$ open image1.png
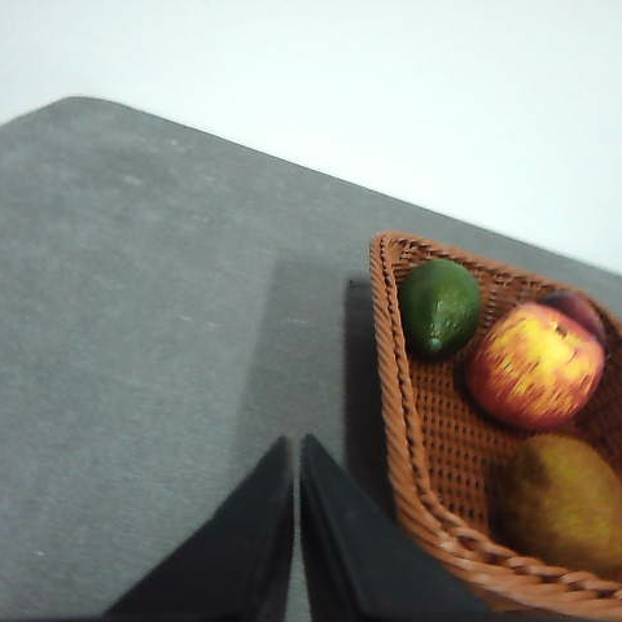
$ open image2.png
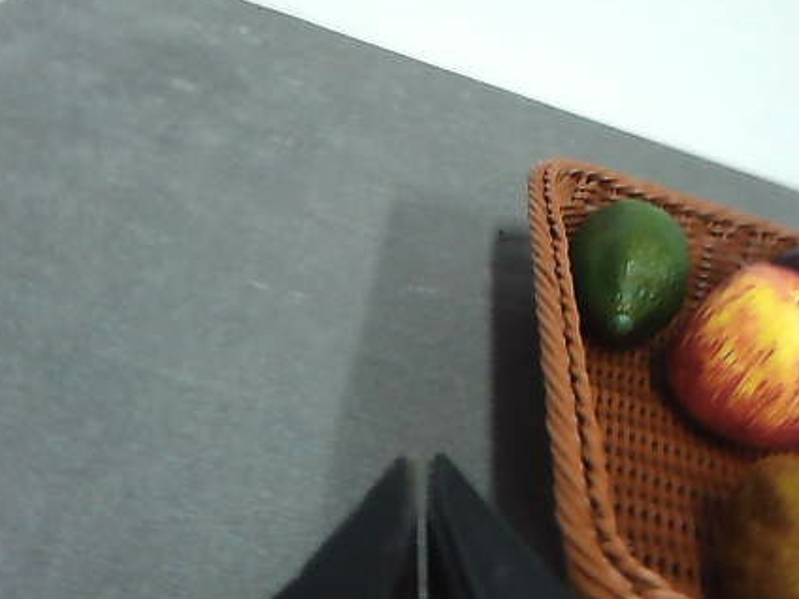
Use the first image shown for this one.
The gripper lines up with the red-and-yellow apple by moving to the right.
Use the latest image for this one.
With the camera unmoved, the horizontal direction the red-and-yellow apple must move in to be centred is left.
